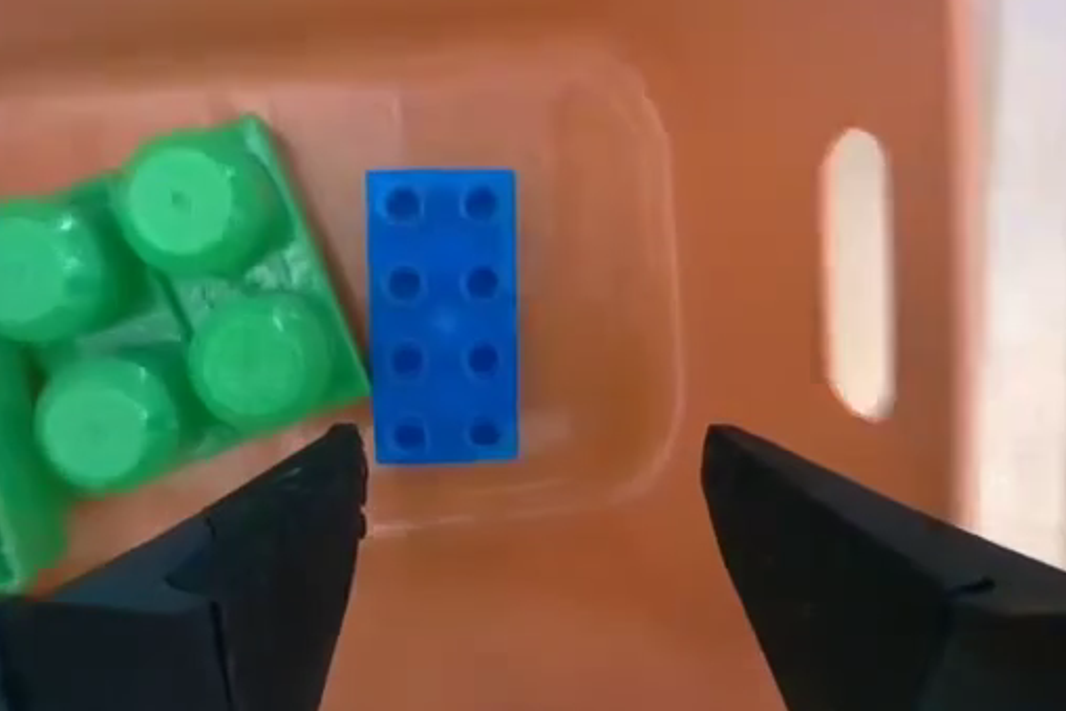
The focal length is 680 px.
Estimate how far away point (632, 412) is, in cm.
16.9
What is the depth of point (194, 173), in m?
0.12
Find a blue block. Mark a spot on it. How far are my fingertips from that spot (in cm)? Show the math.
Where the fingertips would meet: at (543, 467), depth ≈ 11.0 cm
Blue block: at (441, 315), depth ≈ 12.9 cm
Forward = object depth − fingertip depth = 12.9 − 11.0 = 1.9 cm
Right of the fingertips ≈ -1.7 cm
Down from the fingertips ≈ -2.5 cm
Distance = √(forward² + right² + down²) = √(1.9² + (-1.7)² + (-2.5)²) = 3.6 cm
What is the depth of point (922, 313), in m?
0.17
